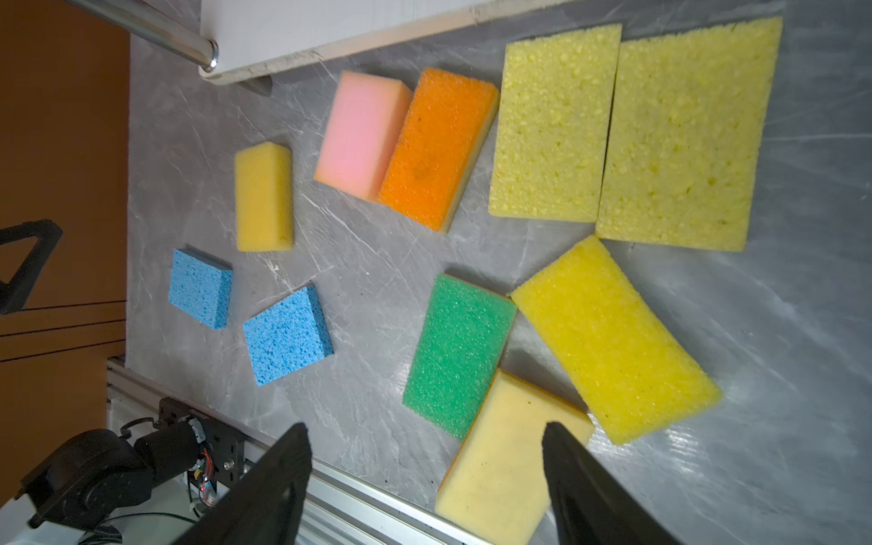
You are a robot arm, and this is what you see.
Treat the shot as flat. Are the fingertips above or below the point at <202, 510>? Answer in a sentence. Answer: The fingertips appear above the point at <202, 510> in the shot.
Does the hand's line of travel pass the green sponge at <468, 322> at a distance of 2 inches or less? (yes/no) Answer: no
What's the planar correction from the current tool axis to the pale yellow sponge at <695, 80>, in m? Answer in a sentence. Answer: In gripper coordinates, pointing the fingers straight at the pale yellow sponge at <695, 80> calls for a shift of 0.164 metres to the right and 0.097 metres up.
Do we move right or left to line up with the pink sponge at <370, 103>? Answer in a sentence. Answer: Aligning the TCP with the pink sponge at <370, 103> requires a shift to the left.
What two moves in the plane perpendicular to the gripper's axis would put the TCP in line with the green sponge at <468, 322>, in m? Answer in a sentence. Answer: To line the gripper up with the green sponge at <468, 322> in its own frame, it should move 0.036 metres to the right and 0.062 metres down.
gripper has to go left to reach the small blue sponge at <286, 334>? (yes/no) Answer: yes
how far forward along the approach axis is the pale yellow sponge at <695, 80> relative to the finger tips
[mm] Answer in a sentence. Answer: In the gripper's forward direction, the gap from the tips to the pale yellow sponge at <695, 80> measures 147 millimetres.
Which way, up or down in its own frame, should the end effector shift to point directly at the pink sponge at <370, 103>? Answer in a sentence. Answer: In the end effector's frame, pointing straight at the pink sponge at <370, 103> requires the gripper to move up.
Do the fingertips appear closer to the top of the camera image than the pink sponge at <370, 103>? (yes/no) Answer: No.
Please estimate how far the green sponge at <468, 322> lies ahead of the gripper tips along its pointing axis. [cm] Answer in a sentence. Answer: The forward distance from the fingertips along the gripper's pointing direction to the green sponge at <468, 322> is 13.8 centimetres.
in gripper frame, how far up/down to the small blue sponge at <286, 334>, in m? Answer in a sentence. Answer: The TCP, moving up or down in gripper coordinates to center on the small blue sponge at <286, 334>, needs to go 0.135 metres down.
